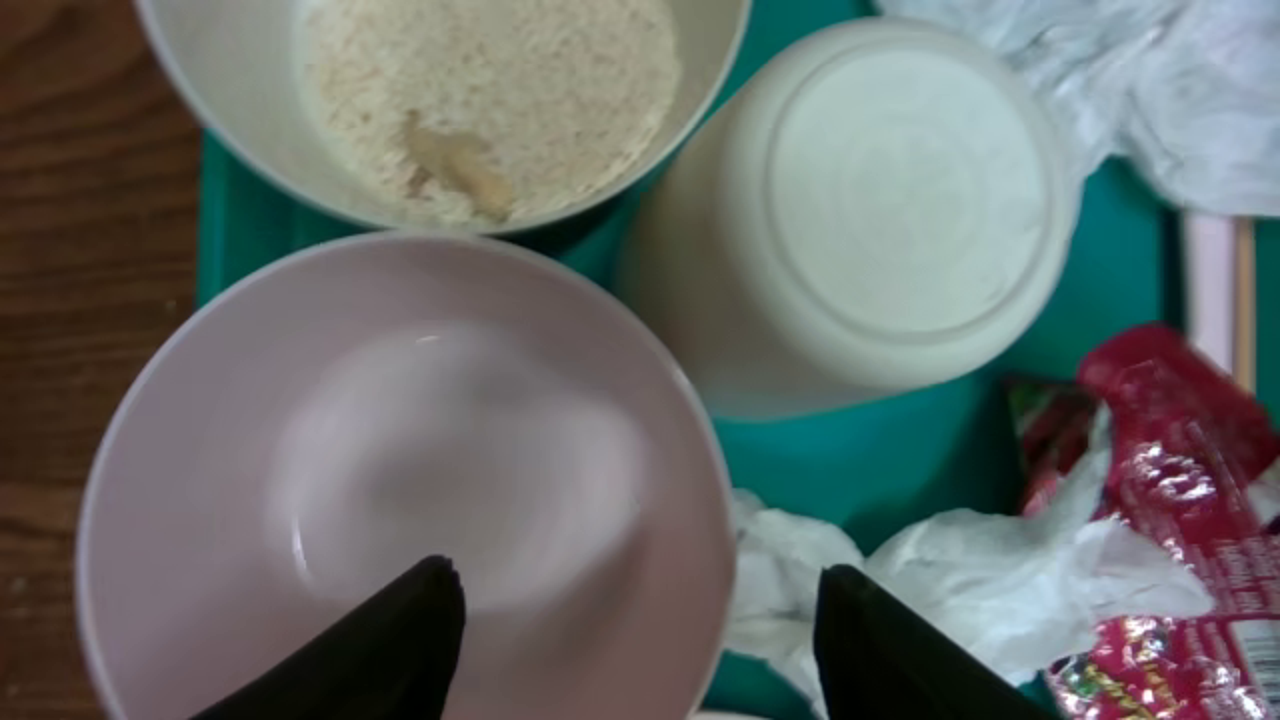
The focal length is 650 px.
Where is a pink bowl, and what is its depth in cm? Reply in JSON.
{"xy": [415, 403], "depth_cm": 15.8}
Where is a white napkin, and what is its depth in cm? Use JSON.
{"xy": [1149, 71], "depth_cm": 17.3}
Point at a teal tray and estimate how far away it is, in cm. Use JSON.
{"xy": [869, 467], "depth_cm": 18.2}
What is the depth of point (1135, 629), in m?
0.17
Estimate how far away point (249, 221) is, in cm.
15.5
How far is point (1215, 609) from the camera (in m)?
0.16
